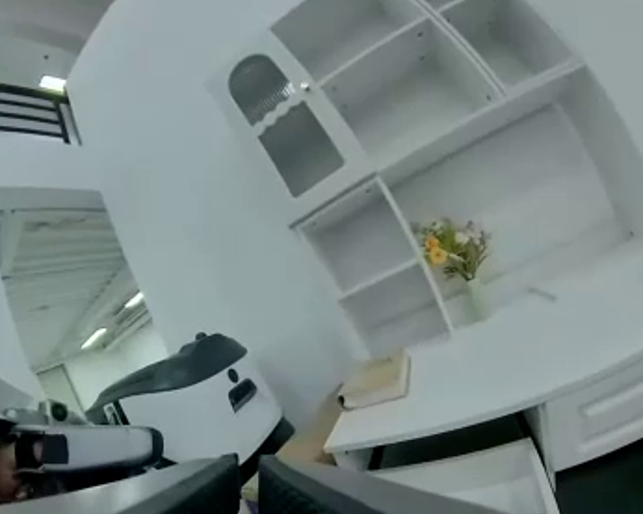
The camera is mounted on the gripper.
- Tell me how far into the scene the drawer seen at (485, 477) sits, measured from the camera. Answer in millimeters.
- 414 millimeters
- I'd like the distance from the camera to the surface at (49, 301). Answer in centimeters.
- 242.5 centimeters
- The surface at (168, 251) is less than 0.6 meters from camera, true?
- no
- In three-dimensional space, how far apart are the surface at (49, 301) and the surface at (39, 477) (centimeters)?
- 398.1 centimeters
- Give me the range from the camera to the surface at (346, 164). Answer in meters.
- 0.834 meters
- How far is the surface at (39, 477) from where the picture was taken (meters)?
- 0.077 meters
